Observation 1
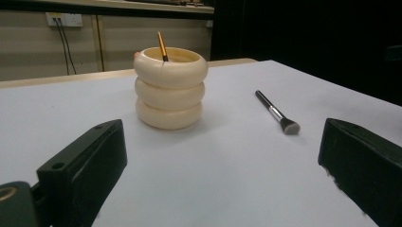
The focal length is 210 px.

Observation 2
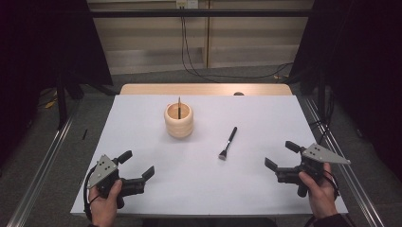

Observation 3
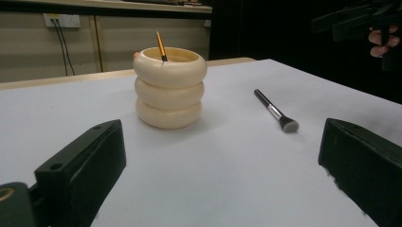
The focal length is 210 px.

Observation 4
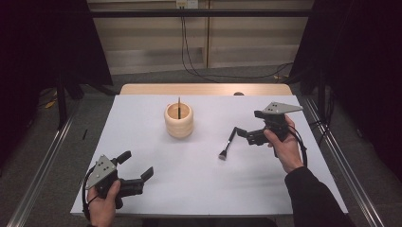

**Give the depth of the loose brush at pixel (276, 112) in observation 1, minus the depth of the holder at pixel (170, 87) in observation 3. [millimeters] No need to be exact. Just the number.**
105

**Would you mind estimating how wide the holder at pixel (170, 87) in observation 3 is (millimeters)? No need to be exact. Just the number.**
95

